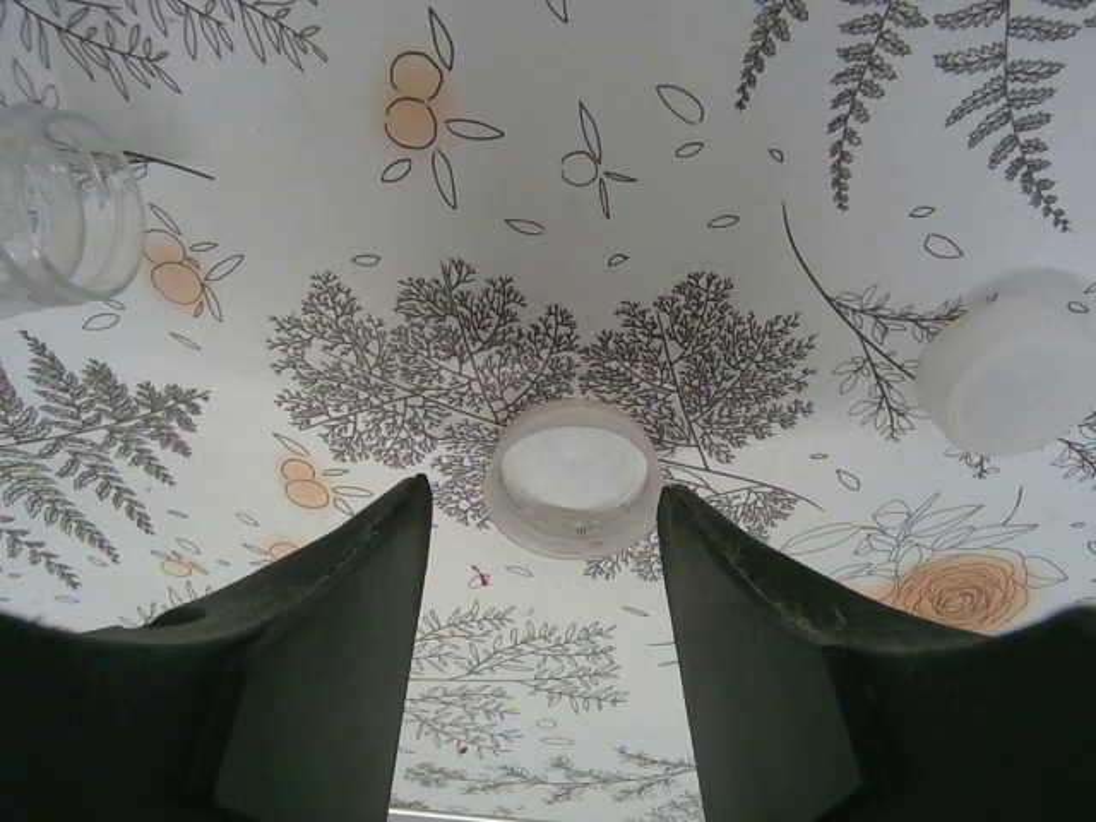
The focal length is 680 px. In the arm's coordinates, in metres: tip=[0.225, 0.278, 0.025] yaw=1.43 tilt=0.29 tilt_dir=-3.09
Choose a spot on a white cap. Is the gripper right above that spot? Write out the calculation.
White cap: at (1006, 377)
Where the gripper would land: (548, 453)
Gap right in the picture ≈ 0.093 m
Gap up in the picture ≈ 0.029 m
Picture right, in the arm's axes = (cos(yaw), sin(yaw)) = (cos(1.43), sin(1.43)) = (0.140, 0.990)
Picture up, in the arm's axes = (-sin(yaw), cos(yaw)) = (-0.990, 0.140)
Move = gap right × picture right + gap up × picture up = 0.093 × (0.140, 0.990) + 0.029 × (-0.990, 0.140) = (-0.016, 0.096) m
New position = tip + move = (0.225, 0.278) + (-0.016, 0.096) = (0.209, 0.374) m
Length of the move = √((-0.016)² + 0.096²) = 0.097 m
Lined up (within 0.02 m)? 0.097 ≥ 0.02, so no
